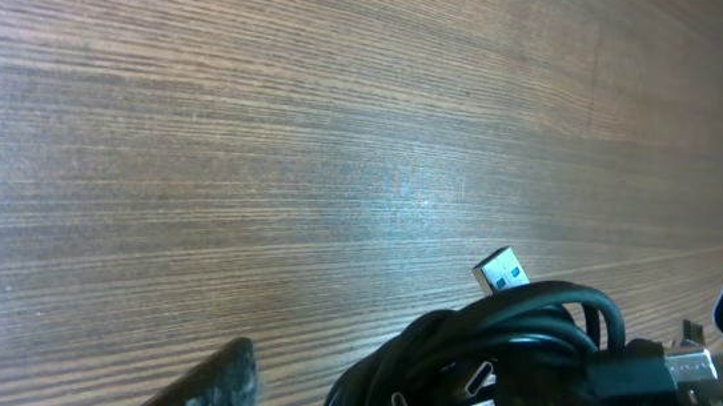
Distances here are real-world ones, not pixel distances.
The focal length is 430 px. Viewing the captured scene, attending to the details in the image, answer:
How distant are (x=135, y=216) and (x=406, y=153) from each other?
15.7 centimetres

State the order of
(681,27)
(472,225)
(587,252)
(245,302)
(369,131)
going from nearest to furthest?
(245,302)
(369,131)
(472,225)
(587,252)
(681,27)

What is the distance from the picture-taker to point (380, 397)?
105 millimetres

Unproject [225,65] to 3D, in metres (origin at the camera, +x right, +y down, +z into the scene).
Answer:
(-0.067, -0.068, 0.217)

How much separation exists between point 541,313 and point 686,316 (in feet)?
1.802

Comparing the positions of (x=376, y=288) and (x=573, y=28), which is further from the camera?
(x=573, y=28)

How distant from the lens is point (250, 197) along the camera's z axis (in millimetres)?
228

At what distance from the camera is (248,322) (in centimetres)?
23.1

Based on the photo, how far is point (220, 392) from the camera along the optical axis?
0.075 metres

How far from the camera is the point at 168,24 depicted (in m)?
0.203

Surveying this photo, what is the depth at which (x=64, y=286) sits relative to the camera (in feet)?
0.622

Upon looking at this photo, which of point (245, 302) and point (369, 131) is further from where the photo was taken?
point (369, 131)

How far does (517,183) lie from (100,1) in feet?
0.922

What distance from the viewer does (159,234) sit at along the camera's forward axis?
0.678 feet

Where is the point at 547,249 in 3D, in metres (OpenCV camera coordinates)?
(0.157, 0.039, 0.356)

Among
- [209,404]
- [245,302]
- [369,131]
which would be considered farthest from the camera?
[369,131]

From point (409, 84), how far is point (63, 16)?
0.178 m

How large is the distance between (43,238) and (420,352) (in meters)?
0.168

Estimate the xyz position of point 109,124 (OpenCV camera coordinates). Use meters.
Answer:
(-0.110, -0.034, 0.194)

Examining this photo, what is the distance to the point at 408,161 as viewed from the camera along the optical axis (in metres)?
0.277

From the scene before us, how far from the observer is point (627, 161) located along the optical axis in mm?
411

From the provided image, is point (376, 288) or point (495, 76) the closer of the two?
point (376, 288)

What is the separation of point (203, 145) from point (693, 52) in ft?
1.753
